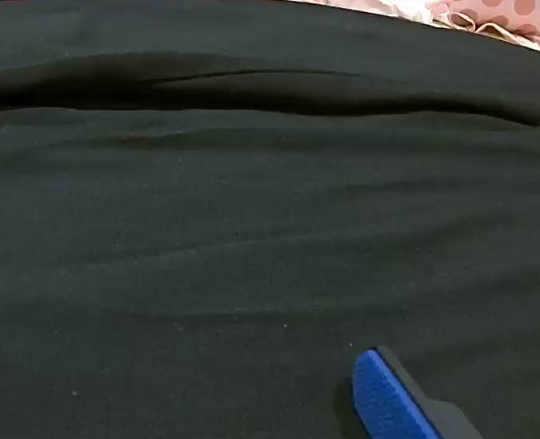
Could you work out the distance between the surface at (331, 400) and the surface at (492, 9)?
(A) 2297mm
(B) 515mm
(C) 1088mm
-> B
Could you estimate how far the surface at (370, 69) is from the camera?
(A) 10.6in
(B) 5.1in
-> A
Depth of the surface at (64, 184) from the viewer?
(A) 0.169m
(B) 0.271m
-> A
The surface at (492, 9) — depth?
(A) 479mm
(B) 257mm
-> A
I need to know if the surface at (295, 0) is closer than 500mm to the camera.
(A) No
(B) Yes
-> B
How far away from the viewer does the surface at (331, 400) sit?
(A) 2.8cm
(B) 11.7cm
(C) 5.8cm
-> B
